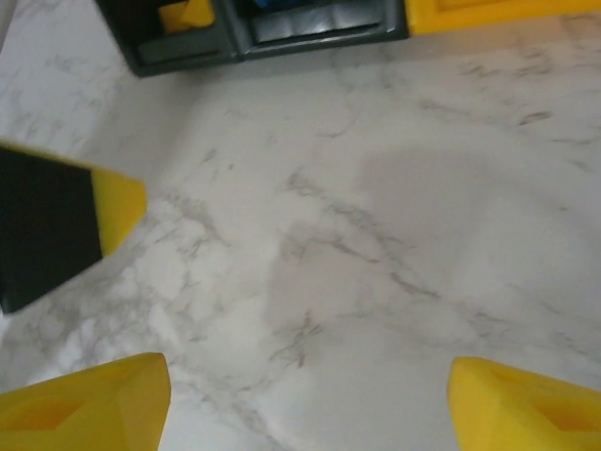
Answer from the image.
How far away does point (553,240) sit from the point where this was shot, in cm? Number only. 19.2
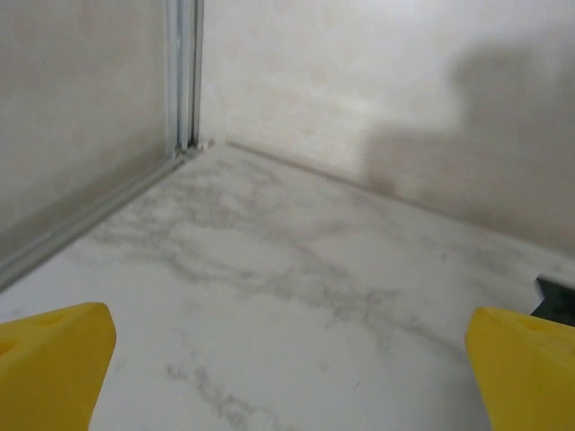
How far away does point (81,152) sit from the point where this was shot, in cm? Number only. 37.5
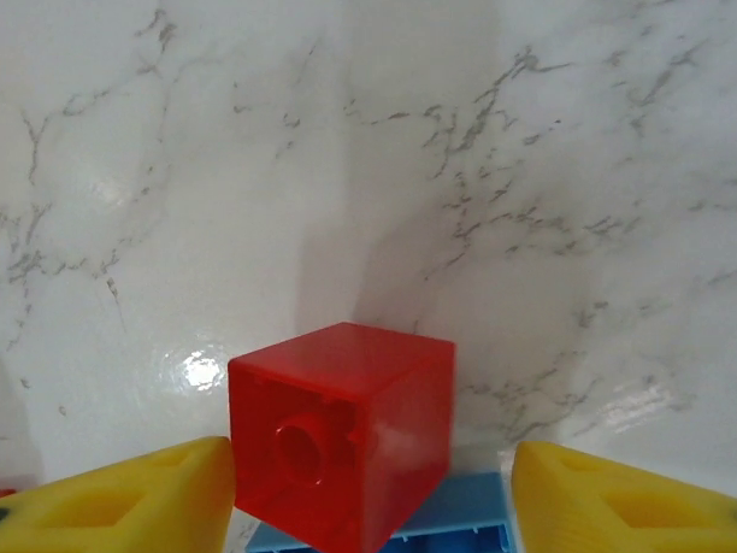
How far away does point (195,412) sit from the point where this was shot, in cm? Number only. 13.8
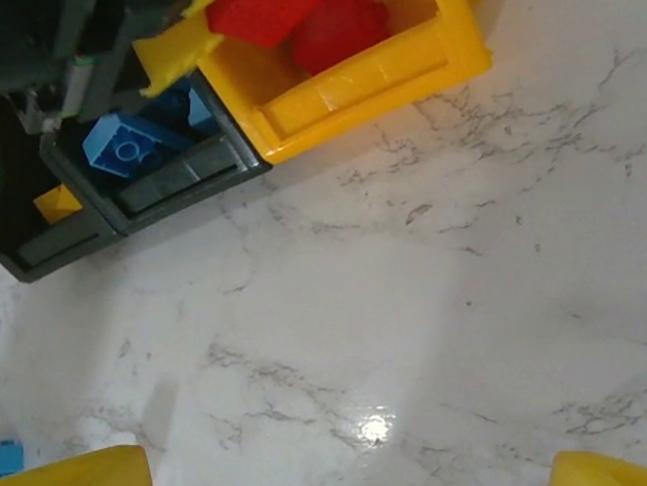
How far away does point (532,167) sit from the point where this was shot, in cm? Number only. 24.1
